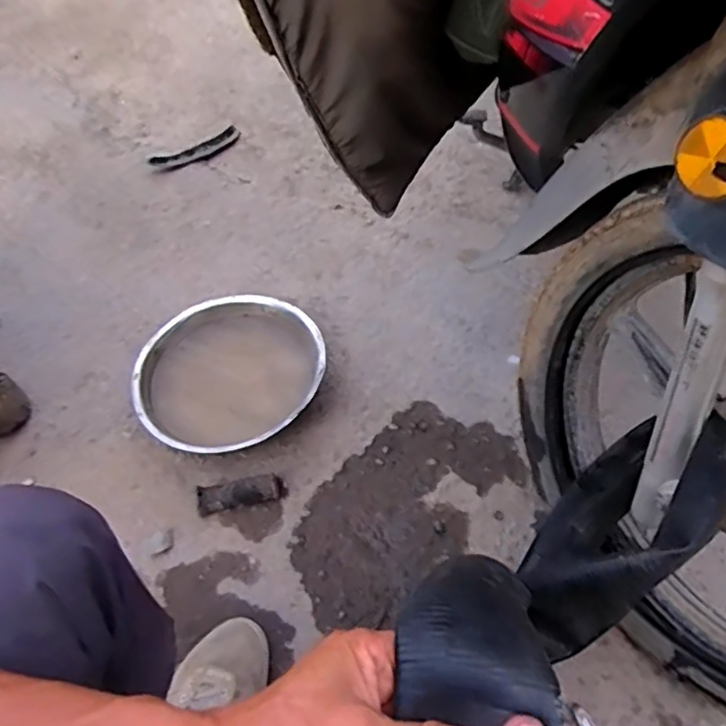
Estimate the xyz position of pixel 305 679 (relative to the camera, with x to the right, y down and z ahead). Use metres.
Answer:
(-0.027, 0.149, 0.290)

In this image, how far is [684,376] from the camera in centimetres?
52.8

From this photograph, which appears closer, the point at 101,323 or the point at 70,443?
the point at 70,443

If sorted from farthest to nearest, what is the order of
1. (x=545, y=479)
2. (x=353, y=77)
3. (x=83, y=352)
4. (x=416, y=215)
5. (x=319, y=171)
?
(x=319, y=171) → (x=416, y=215) → (x=83, y=352) → (x=545, y=479) → (x=353, y=77)

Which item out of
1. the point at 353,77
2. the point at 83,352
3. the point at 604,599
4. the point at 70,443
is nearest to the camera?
the point at 604,599

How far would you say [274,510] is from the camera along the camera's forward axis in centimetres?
85.8

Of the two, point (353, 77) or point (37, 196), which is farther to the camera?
point (37, 196)

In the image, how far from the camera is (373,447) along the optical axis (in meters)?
0.906

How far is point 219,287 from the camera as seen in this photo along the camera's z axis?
1136 millimetres

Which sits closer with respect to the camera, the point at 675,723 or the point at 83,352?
the point at 675,723

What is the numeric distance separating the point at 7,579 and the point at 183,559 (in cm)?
51.7

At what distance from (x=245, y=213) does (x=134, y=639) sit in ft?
3.159

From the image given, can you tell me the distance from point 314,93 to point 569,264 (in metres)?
0.336

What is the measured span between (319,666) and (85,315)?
951mm

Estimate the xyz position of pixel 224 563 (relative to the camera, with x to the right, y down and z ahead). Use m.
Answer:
(-0.186, 0.268, 0.825)

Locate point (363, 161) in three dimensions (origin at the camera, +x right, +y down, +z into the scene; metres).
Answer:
(0.001, -0.260, 0.797)

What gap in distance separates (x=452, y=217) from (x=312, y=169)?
347 mm

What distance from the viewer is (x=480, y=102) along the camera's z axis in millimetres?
888

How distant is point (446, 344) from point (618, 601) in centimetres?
56.7

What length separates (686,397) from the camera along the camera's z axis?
535 mm

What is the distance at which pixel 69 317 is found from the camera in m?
1.086

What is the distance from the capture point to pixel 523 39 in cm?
54.0

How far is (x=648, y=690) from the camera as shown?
2.357 feet
